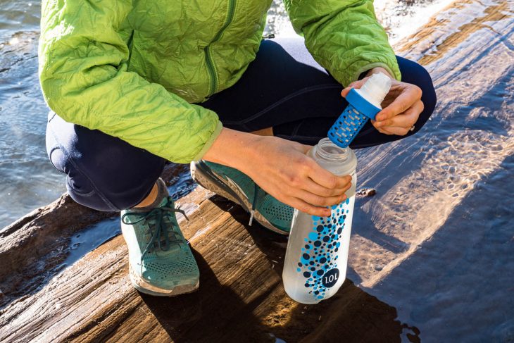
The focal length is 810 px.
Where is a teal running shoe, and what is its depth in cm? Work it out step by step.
Location: (243, 194)
Edge pixels: (191, 162), (290, 225)
Size in the image = √((290 - 191)² + (225 - 162)²) = 117 px
True size ≈ 19.8 cm
Distance = focal length × true size / size in the image = 810 × 19.8 / 117 = 137.1 cm
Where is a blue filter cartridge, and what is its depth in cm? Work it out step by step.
Location: (360, 109)
Edge pixels: (334, 143), (385, 75)
Size in the image = √((385 - 334)² + (143 - 75)²) = 85 px
True size ≈ 10.5 cm
Distance = focal length × true size / size in the image = 810 × 10.5 / 85 = 100.1 cm
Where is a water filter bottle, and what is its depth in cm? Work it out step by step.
Location: (322, 235)
Edge pixels: (306, 303), (340, 148)
Size in the image = √((340 - 306)² + (303 - 148)²) = 159 px
True size ≈ 23.1 cm
Distance = focal length × true size / size in the image = 810 × 23.1 / 159 = 117.7 cm
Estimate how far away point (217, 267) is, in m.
1.282
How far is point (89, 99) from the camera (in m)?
1.046
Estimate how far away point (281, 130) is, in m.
1.388
